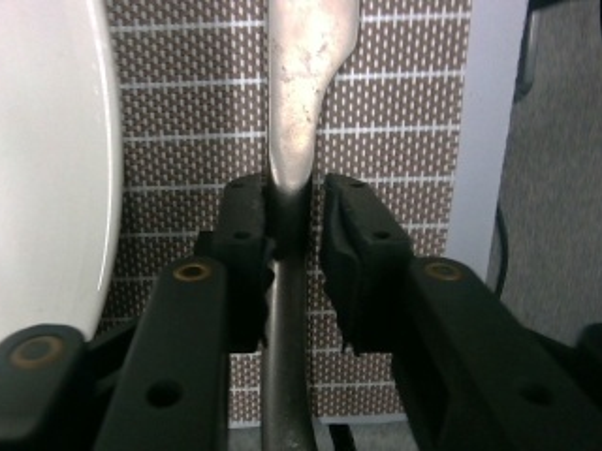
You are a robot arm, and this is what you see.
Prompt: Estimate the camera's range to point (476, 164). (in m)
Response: 0.111m

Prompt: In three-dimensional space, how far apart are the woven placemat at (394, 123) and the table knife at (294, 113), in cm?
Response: 2.7cm

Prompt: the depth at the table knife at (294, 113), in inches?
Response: 3.7in

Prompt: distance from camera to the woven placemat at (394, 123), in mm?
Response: 106mm

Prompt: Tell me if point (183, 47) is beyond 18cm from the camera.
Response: no

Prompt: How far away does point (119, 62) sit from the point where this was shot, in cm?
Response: 9.5cm

